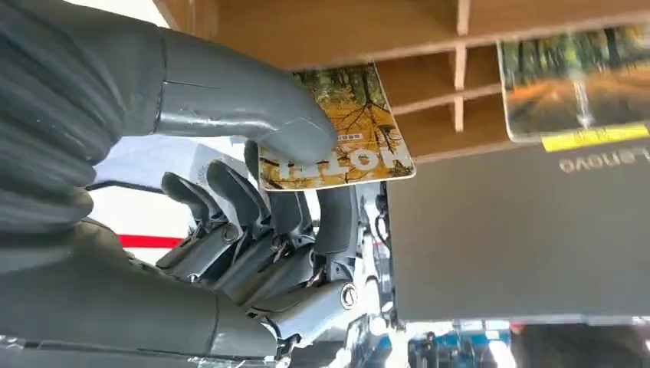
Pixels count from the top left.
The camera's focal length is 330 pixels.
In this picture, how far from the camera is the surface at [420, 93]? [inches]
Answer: 6.4in
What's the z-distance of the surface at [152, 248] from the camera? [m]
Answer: 1.151m
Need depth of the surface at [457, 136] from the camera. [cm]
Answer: 17.5cm
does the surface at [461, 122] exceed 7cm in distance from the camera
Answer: yes
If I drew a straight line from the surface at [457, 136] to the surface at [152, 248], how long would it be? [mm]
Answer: 1209mm
